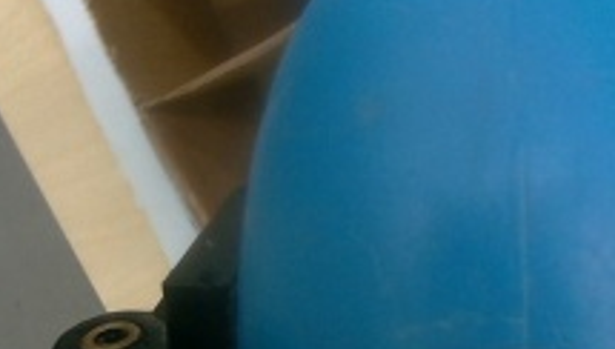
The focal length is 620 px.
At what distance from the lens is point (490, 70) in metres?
0.07

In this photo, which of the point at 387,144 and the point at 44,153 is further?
the point at 44,153

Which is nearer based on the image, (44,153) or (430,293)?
(430,293)

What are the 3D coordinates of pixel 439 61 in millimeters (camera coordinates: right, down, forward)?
(15, -13, 68)

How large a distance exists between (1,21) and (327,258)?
1.682 ft

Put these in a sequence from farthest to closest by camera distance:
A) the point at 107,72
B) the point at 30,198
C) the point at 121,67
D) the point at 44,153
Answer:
the point at 30,198
the point at 44,153
the point at 107,72
the point at 121,67

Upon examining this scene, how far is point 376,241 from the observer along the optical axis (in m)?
0.07

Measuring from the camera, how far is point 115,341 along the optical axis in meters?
0.08

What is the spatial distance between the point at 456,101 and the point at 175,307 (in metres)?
0.04

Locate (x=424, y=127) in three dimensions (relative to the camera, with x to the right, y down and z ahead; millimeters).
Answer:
(13, -5, 66)

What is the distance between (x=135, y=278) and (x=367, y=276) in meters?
0.49

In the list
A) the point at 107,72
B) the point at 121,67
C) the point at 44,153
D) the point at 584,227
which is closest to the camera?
the point at 584,227

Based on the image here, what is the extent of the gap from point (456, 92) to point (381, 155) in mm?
11

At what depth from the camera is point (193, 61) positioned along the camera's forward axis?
375mm

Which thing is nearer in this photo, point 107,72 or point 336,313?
point 336,313

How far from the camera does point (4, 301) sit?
1.35 meters

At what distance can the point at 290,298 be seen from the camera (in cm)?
6.9

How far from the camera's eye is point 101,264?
537 mm

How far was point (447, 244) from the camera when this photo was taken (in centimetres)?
6.2

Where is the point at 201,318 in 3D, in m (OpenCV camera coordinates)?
(-0.013, 0.018, 0.080)

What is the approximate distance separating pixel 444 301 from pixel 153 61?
0.29 meters

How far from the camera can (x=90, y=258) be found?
0.54 meters
